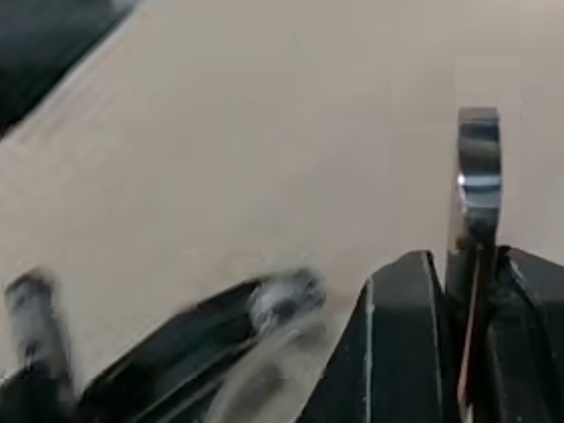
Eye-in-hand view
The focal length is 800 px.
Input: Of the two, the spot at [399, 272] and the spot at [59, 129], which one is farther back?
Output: the spot at [59, 129]
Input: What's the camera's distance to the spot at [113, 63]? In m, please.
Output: 0.731 m
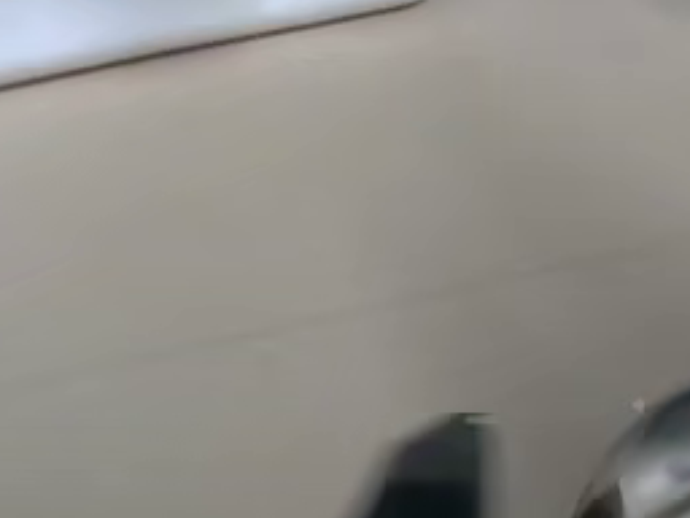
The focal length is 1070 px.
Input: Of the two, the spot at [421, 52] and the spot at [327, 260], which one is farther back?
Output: the spot at [421, 52]
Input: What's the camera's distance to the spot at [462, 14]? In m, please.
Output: 0.440 m
